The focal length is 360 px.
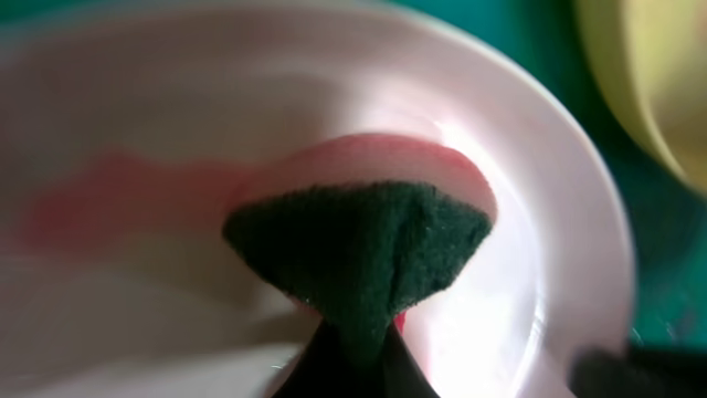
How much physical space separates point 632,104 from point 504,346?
0.083 m

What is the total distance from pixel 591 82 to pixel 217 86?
10.0cm

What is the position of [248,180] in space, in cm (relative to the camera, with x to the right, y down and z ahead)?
(-2.5, -0.4, 8.4)

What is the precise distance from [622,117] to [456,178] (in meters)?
0.057

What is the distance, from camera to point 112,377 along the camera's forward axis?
0.283 feet

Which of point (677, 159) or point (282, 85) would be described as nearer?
point (282, 85)

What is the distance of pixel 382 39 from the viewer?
0.262 feet

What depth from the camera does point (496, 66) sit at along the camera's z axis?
0.291ft

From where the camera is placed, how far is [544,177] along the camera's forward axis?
0.344 ft

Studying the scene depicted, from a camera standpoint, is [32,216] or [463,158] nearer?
[32,216]

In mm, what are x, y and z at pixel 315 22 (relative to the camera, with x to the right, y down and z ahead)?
(-8, -37, 76)

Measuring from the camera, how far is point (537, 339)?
12.2 centimetres

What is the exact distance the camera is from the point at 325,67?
8.0 centimetres

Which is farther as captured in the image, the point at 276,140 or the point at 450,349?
the point at 450,349

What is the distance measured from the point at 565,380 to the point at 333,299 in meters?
0.096

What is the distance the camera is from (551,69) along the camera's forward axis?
0.095m

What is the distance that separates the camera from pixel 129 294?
8.2cm
